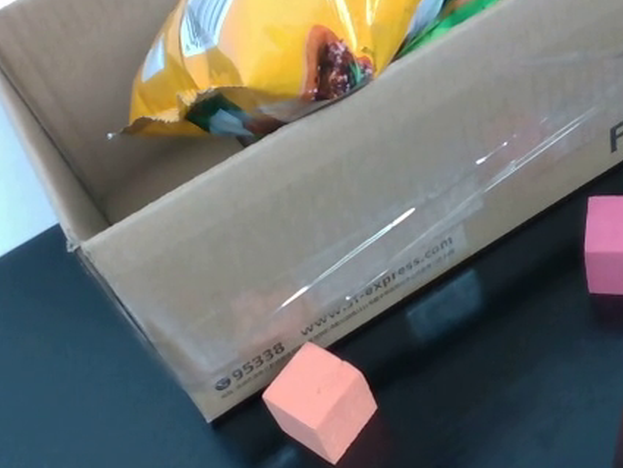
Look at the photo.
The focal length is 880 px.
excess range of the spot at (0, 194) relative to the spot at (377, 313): 3.9 inches
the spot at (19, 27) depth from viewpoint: 19.9 inches
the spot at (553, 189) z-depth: 19.4 inches
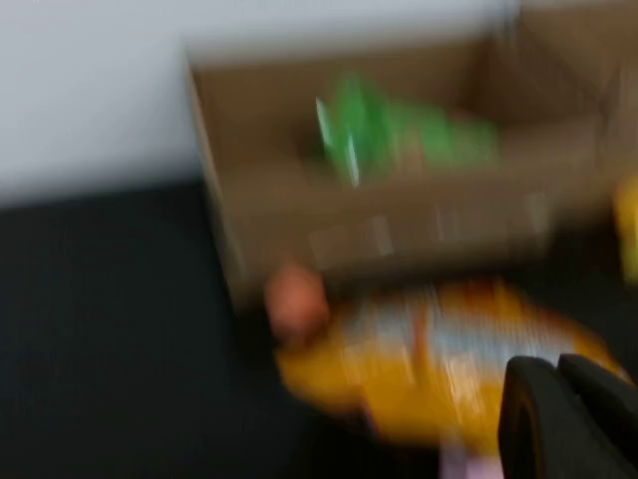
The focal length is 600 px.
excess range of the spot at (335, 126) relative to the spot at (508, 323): 4.1 inches
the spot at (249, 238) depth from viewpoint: 18.5 inches
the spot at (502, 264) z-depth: 22.0 inches
